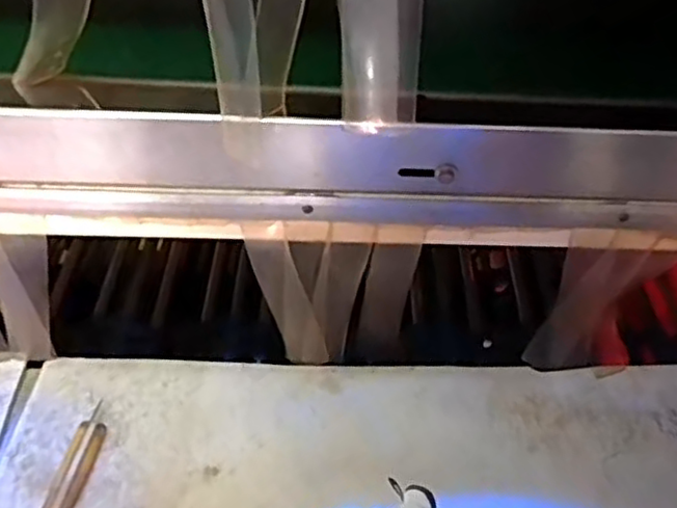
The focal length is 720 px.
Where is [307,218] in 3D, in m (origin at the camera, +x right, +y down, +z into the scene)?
(-0.028, -0.034, 0.695)

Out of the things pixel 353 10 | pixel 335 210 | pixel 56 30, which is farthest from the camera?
pixel 335 210

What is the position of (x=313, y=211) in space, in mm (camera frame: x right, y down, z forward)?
(-23, -41, 689)

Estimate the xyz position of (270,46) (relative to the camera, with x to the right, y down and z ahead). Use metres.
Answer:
(-0.060, -0.188, 0.659)

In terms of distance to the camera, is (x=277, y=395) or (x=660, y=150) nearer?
(x=660, y=150)

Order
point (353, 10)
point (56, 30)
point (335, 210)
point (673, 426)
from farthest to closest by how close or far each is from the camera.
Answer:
point (673, 426) > point (335, 210) > point (56, 30) > point (353, 10)

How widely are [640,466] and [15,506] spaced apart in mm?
637

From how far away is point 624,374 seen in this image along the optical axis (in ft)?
2.707

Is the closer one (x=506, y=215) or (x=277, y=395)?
(x=506, y=215)

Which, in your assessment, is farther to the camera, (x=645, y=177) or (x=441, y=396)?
(x=441, y=396)

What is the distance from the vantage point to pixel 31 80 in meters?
0.660

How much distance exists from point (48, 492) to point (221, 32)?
18.49 inches

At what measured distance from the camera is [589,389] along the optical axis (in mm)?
807

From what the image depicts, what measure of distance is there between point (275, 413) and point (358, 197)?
27.1cm

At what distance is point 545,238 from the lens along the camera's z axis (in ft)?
2.328

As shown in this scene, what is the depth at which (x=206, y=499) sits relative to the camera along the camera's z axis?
28.35 inches

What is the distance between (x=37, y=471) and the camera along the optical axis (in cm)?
74.7

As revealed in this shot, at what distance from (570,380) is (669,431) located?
119 mm

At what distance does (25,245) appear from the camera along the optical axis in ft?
2.416

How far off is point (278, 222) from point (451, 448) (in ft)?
0.990

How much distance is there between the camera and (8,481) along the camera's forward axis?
29.00 inches

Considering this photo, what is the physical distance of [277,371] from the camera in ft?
2.745

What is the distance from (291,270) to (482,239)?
0.197 meters
